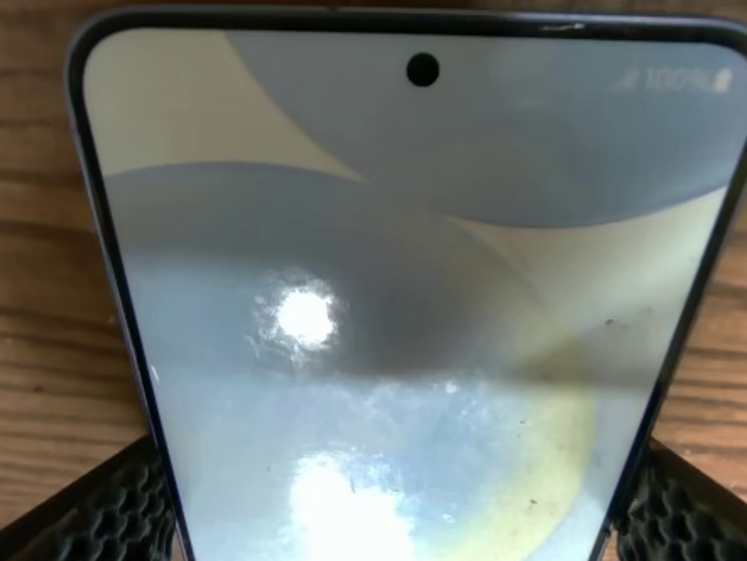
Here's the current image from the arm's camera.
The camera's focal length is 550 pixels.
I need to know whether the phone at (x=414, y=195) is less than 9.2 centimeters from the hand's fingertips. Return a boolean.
True
